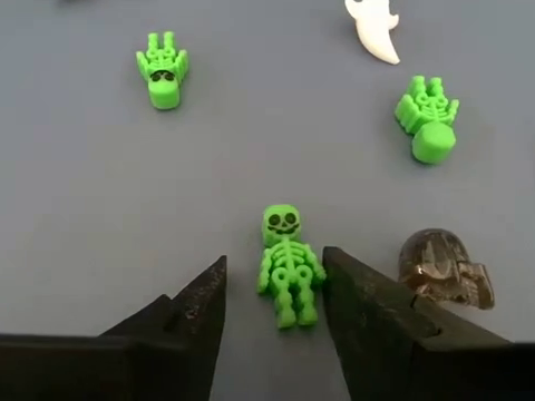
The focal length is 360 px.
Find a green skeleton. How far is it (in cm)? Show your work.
Pixel: (292, 272)
Endpoints: (288, 326), (297, 210)
Apparent size = √((297 - 288)² + (326 - 210)²) = 116 px
True size ≈ 3.4 cm
Depth = focal length · true size / apparent size = 360 · 3.4 / 116 = 10.6 cm
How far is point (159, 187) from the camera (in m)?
0.124
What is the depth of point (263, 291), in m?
0.105
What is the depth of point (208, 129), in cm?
13.5
